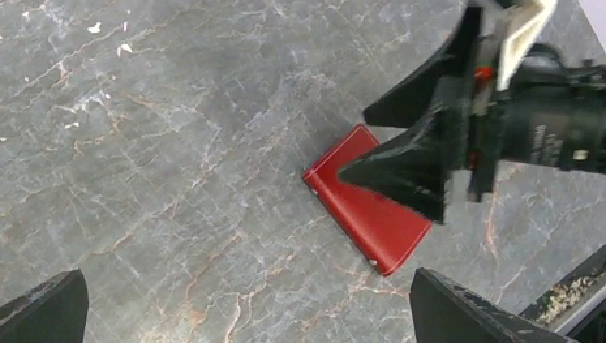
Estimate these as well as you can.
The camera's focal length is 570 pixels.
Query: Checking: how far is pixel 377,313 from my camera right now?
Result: 44.3 cm.
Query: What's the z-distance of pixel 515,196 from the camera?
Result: 56.8 cm.
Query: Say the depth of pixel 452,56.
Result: 37.0 cm.
